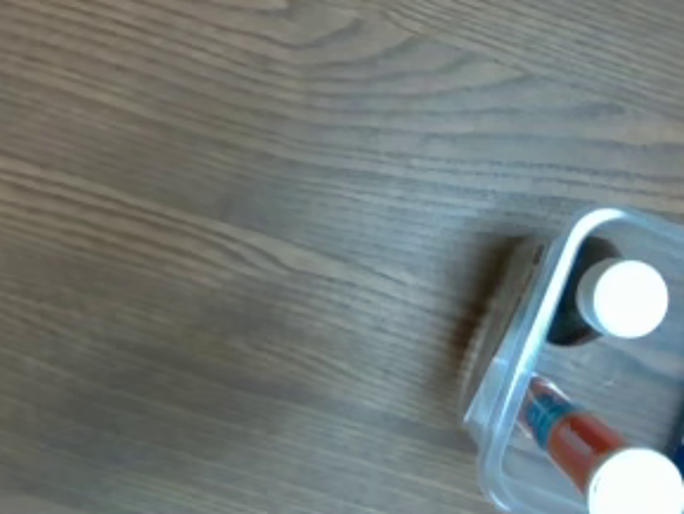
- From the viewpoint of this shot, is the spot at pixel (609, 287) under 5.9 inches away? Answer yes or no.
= No.
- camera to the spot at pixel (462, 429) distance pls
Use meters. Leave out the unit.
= 0.406
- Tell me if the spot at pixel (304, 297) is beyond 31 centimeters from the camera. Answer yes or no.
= Yes.
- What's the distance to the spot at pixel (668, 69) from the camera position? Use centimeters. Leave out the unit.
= 40.9
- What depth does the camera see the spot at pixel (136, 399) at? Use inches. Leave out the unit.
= 15.5
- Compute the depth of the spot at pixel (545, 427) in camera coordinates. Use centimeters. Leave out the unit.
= 34.2
